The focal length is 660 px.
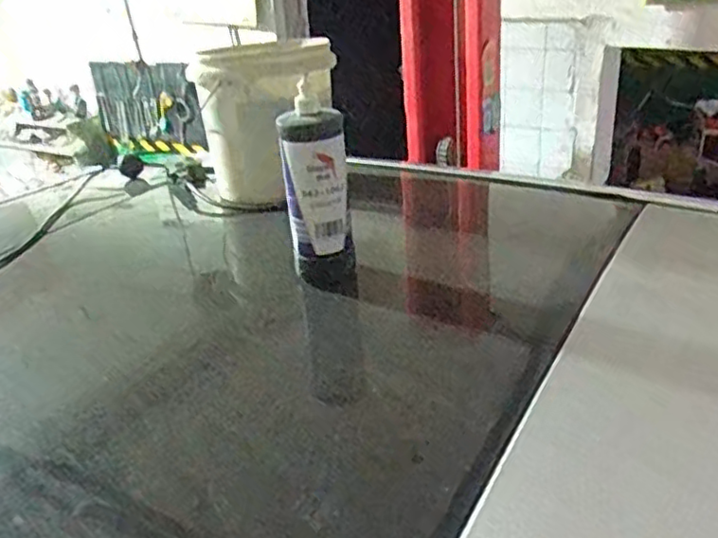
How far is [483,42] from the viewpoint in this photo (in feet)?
7.55

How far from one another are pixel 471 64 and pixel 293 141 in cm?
167.9

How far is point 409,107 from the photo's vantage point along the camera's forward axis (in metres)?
2.48

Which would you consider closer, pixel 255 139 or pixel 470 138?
pixel 255 139

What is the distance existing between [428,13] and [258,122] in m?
1.29

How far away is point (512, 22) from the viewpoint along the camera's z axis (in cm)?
273.1

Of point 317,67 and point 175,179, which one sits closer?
point 317,67

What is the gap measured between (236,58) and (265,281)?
1.498ft

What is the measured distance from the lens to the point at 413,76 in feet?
7.99

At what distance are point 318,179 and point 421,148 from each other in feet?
5.75

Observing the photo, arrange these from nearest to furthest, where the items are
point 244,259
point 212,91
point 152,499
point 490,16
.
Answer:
1. point 152,499
2. point 212,91
3. point 244,259
4. point 490,16

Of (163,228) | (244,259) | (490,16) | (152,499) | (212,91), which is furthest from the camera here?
(490,16)

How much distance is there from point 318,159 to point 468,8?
1669 mm

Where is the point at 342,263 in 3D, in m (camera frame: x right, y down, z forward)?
(-0.023, -0.007, 0.919)

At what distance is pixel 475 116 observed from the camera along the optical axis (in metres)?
2.41

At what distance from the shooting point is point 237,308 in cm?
139.8

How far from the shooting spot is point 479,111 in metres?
2.40

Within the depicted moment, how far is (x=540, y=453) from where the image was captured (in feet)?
2.00

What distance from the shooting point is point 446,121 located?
2.47m

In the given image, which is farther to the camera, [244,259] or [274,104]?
[244,259]

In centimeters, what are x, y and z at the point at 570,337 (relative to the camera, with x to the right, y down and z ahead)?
(24.2, 7.9, 75.7)

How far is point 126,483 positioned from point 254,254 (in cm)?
78.5

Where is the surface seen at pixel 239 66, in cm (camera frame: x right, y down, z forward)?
(-20.5, -34.7, 113.4)
